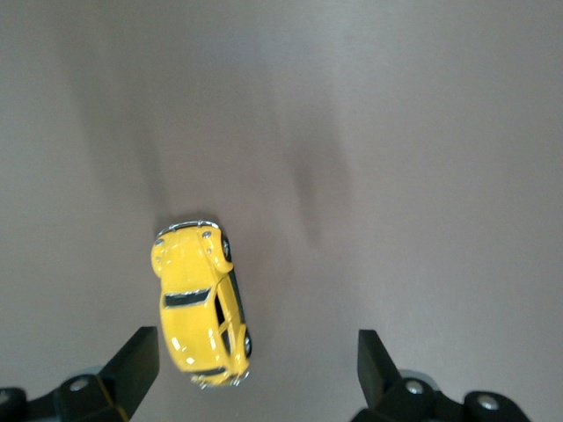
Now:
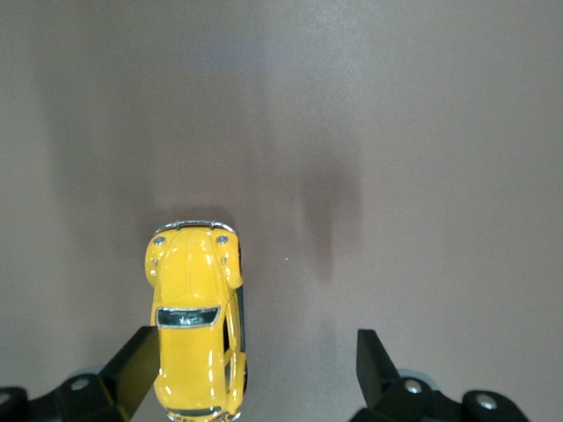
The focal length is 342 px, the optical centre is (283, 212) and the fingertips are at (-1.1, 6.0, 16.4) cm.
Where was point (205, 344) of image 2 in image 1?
[202, 318]
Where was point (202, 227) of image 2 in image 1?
[192, 226]
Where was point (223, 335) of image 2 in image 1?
[215, 310]
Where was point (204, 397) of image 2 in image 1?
[209, 360]
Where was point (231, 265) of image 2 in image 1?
[217, 254]
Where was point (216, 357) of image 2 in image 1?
[213, 327]
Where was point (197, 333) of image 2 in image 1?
[194, 310]
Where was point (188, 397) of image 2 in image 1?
[197, 361]
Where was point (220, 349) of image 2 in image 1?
[214, 321]
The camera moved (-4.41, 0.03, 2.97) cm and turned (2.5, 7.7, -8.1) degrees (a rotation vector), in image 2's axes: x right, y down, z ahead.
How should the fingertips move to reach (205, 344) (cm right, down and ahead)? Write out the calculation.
Same point in image 1: (202, 318)
Lens distortion: small
With the camera's turn undone = (202, 318) rotated by (-2.5, -7.7, 8.1) degrees = (134, 323)
Disparity in x = 134 - 205 = -71 px
Pixels from centre = 134 - 283 = -149 px
Depth = (focal length × move right - pixels from centre × move ahead) / disparity = (342 × (-4.41) - (-149) × 2.97) / (-71) = (-1508.22 - (-442.53)) / (-71) = -1065.69 / (-71) = 15.0 cm
Right of the camera = (x - centre x) × depth / focal length = (205 - 283) × 15.0 / 342 = -3.4 cm
Down from the camera = (y - centre y) × depth / focal length = (344 - 212) × 15.0 / 342 = 5.8 cm
From the fingertips = (right, down, depth) - fingertips = (-3.4, 5.8, 15.0) - (-1.1, 6.0, 16.4) = (-2.3, -0.2, -1.4) cm
Between the fingers? maybe
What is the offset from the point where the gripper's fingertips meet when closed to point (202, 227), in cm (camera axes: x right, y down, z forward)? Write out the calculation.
Same point in image 1: (192, 226)
Lens distortion: small
With the camera's turn undone = (192, 226) rotated by (-2.5, -7.7, 8.1) degrees = (138, 225)
Disparity in x = 138 - 202 = -64 px
Pixels from centre = 138 - 283 = -145 px
Depth = (focal length × move right - pixels from centre × move ahead) / disparity = (342 × (-4.41) - (-145) × 2.97) / (-64) = (-1508.22 - (-430.65)) / (-64) = -1077.57 / (-64) = 16.8 cm
Right of the camera = (x - centre x) × depth / focal length = (202 - 283) × 16.8 / 342 = -4.0 cm
Down from the camera = (y - centre y) × depth / focal length = (227 - 212) × 16.8 / 342 = 0.7 cm
From the fingertips = (right, down, depth) - fingertips = (-4.0, 0.7, 16.8) - (-1.1, 6.0, 16.4) = (-2.9, -5.3, 0.4) cm
Between the fingers? no
